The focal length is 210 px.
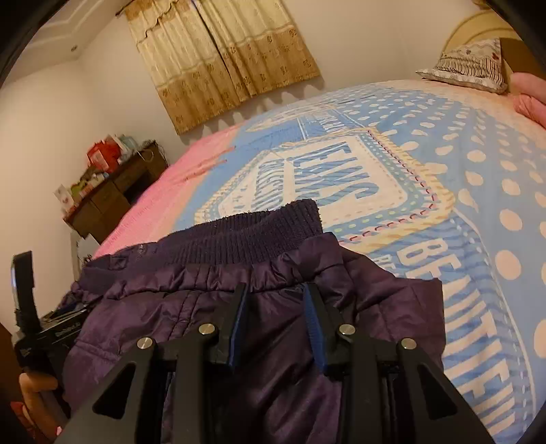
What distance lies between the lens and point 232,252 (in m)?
0.160

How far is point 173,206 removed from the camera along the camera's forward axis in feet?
1.388

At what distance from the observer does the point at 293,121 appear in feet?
1.924

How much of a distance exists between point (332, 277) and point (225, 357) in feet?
0.254

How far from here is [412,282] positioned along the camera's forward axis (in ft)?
0.341

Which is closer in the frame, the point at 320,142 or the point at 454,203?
the point at 454,203

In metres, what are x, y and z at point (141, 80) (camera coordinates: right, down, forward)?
(-1.376, -1.575, 1.378)

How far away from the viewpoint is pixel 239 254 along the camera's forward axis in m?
0.157

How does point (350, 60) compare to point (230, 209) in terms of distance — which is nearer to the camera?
point (230, 209)

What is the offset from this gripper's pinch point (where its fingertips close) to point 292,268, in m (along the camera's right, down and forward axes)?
(0.010, -0.014, 0.003)

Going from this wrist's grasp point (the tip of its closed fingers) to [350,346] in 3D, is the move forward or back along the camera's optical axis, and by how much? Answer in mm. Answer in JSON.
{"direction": "back", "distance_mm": 64}

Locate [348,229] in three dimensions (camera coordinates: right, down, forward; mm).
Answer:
(68, -4, 184)

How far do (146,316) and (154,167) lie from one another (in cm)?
213.8

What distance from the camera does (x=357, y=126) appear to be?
371mm

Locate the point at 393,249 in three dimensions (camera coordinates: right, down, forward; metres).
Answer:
(0.095, 0.013, 0.148)

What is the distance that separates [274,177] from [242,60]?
1755 mm

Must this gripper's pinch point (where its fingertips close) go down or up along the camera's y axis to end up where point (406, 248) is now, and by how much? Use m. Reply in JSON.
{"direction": "up", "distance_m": 0.025}

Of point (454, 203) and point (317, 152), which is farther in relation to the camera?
point (317, 152)

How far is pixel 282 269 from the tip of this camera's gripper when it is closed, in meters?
0.015

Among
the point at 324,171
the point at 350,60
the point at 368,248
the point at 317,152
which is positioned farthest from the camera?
the point at 350,60

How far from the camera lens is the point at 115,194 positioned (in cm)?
130.4

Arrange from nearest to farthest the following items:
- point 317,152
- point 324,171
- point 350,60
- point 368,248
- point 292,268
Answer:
point 292,268, point 368,248, point 324,171, point 317,152, point 350,60

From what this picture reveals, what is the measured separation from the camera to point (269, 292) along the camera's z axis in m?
0.129

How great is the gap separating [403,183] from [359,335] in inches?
7.62

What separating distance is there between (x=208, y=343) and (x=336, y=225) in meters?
0.159

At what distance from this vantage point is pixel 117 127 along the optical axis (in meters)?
1.668

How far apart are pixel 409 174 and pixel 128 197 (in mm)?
2028
